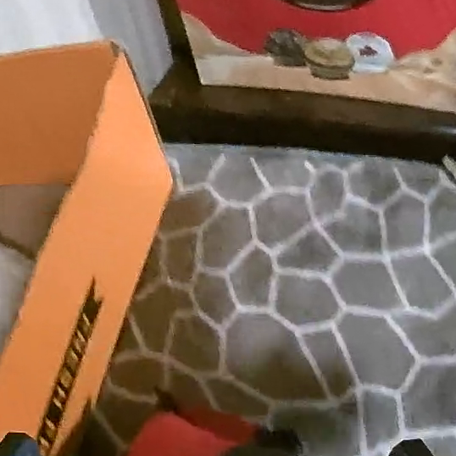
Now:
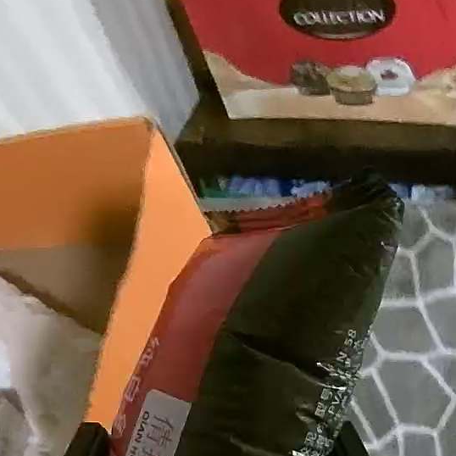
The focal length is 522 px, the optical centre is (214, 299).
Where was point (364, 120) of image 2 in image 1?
[338, 96]
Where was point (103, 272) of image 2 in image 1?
[50, 204]
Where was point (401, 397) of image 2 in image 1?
[362, 354]
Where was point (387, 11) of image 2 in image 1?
out of view
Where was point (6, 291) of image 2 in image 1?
out of view
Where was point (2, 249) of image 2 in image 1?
out of view
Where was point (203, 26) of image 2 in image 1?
out of view
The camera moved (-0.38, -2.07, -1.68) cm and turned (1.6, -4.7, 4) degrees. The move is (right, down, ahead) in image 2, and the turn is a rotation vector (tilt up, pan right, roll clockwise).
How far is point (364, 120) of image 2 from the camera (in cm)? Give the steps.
Match in image 1: (338, 96)
Lens distortion: too large to triangulate
Estimated depth ≈ 58.0 cm
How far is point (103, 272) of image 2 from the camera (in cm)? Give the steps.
Match in image 1: (50, 204)
Lens distortion: too large to triangulate
Estimated depth ≈ 31.4 cm
